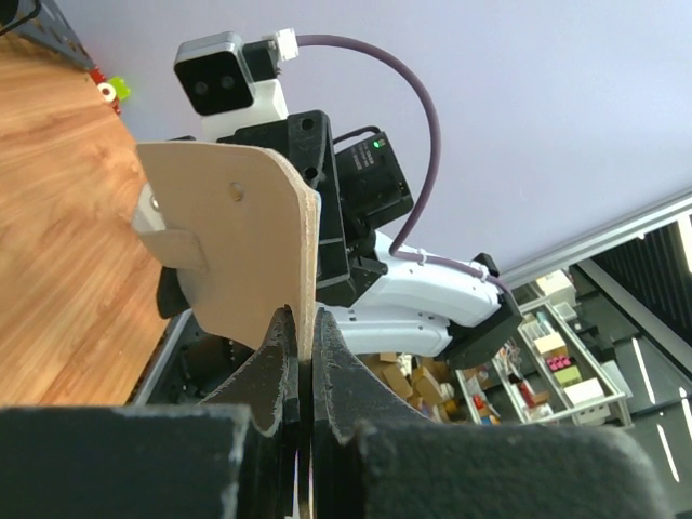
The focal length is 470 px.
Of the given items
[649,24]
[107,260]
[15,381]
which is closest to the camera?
[15,381]

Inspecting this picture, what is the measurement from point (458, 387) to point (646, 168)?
428.3 cm

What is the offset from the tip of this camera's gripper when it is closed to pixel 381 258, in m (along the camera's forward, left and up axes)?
(0.303, -0.045, 0.019)

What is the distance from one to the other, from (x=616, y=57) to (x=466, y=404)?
4340 millimetres

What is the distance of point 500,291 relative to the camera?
54.6 cm

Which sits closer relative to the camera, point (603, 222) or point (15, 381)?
point (15, 381)

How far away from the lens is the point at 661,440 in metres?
4.288

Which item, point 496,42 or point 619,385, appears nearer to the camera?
point 496,42

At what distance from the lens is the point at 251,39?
0.669 meters

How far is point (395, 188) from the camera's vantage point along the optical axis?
35.5 cm

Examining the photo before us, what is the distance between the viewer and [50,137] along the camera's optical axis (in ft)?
1.613

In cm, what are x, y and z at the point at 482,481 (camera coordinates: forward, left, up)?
(3.2, -0.9, -1.5)

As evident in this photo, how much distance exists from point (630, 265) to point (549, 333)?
3.599ft

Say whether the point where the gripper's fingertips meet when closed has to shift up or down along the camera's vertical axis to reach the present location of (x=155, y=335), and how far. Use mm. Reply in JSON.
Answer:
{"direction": "down", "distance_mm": 68}

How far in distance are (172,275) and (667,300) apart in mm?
5442

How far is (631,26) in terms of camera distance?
672 millimetres

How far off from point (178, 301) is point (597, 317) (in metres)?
5.575

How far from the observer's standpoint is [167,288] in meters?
0.222

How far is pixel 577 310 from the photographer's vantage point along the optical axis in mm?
5216

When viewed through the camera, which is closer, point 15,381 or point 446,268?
point 15,381

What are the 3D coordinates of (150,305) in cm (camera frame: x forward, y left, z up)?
(53.3, 23.0, -5.4)

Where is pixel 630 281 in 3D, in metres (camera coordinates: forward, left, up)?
(5.122, -2.989, -0.235)

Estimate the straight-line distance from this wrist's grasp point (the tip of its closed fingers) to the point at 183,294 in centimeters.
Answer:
10.6

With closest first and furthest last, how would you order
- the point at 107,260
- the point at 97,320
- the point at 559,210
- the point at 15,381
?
the point at 15,381
the point at 97,320
the point at 107,260
the point at 559,210

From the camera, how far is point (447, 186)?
2.533ft

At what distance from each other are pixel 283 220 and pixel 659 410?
17.432 ft

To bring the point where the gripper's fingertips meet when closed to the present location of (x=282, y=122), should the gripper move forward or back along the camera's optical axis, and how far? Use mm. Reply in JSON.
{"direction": "forward", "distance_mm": 127}
